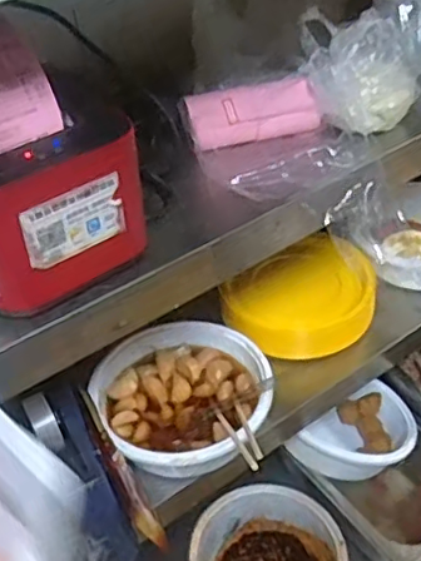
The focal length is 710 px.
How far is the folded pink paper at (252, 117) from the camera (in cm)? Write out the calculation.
Edge pixels: (189, 125), (316, 100)
Physical span ≈ 11.0 cm
Apparent span = √((316 - 189)² + (125 - 100)²) = 129 px
Distance from the camera = focal length × physical span / apparent span = 710 × 11.0 / 129 = 60.5 cm
